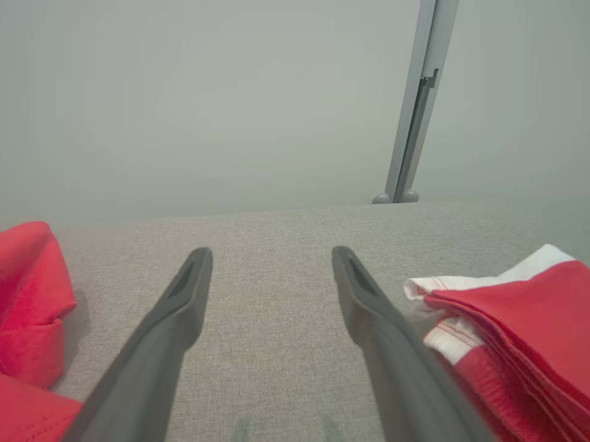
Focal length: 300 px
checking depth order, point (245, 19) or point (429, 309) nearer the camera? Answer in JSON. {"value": "point (429, 309)"}
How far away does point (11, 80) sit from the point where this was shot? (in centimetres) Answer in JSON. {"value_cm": 48.4}
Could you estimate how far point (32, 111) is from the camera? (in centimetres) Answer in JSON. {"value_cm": 51.4}
